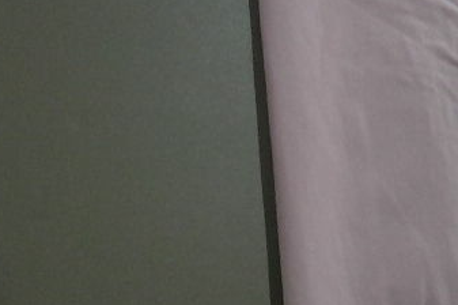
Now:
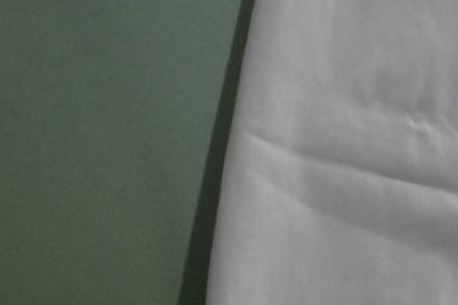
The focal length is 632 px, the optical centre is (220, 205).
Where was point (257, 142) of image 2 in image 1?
out of view
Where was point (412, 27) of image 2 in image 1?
[404, 242]
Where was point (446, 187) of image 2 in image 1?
out of view
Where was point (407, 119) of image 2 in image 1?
out of view
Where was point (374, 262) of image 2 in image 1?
out of view
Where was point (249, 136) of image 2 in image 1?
out of view
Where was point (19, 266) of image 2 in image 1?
out of view
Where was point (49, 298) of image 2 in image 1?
out of view
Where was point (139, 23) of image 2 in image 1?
out of view
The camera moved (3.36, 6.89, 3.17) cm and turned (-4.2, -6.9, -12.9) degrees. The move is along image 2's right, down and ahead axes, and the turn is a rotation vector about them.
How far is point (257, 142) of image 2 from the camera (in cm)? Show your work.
Match in image 1: out of view, so can't triangulate
Estimated depth: about 17.6 cm
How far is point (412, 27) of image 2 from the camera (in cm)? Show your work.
Match in image 1: (404, 242)
Lens distortion: small
With the camera's turn undone = (404, 242) rotated by (4.2, 6.9, 12.9) degrees = (480, 247)
Parallax in y = 247 - 27 = 220 px
Pixels from centre = 247 - 205 = 42 px
Depth = (focal length * move down - pixels from centre * move ahead) / parallax = (632 * 6.89 - 42 * 3.17) / 220 = (4354.48 - 133.14) / 220 = 4221.34 / 220 = 19.2 cm
